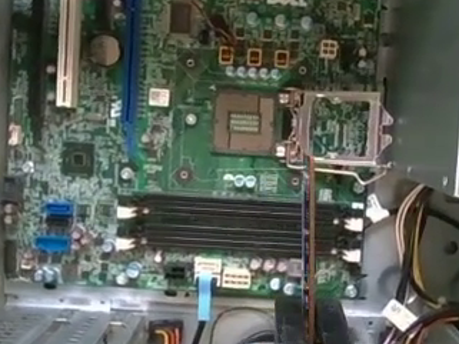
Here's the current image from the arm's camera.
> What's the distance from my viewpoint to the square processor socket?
15.0 inches
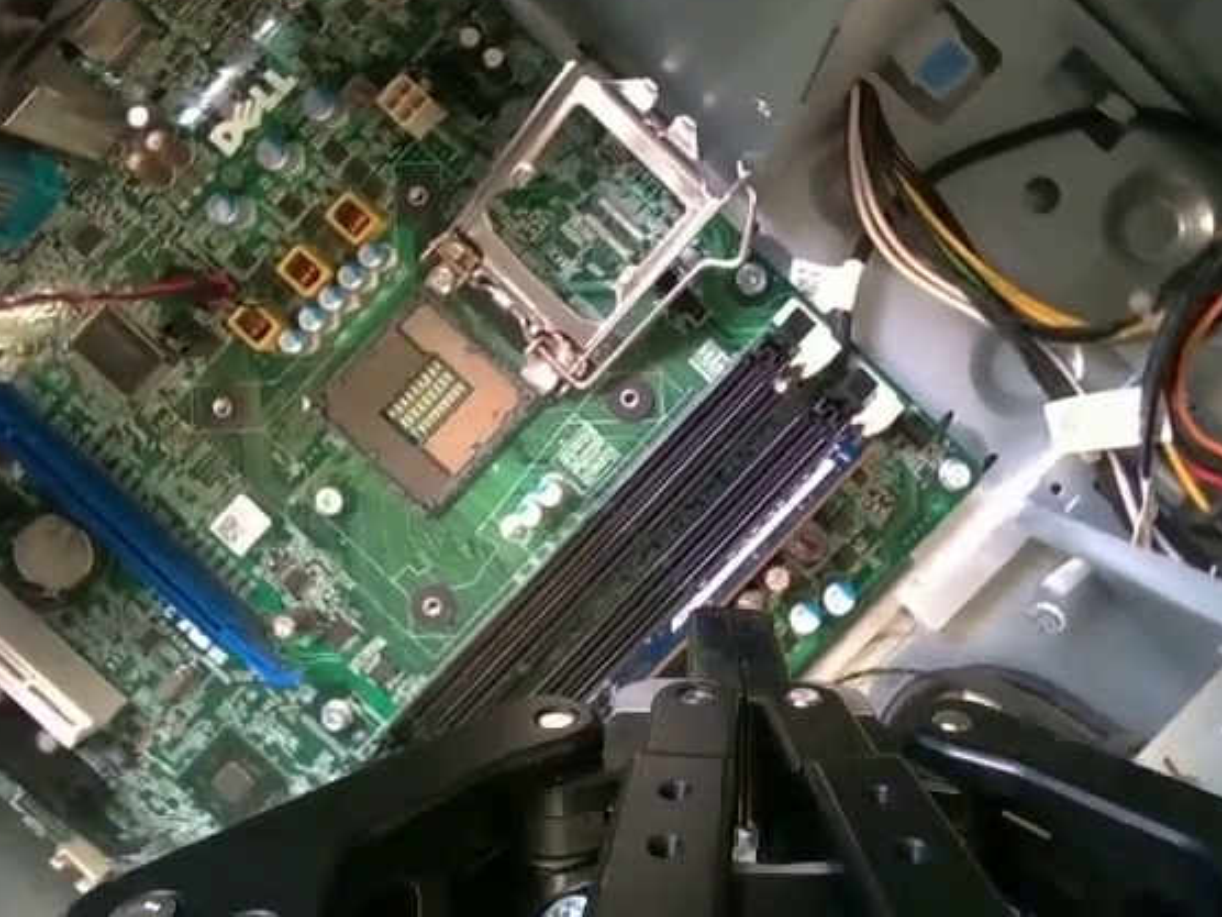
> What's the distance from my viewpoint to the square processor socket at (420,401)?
8.8 inches
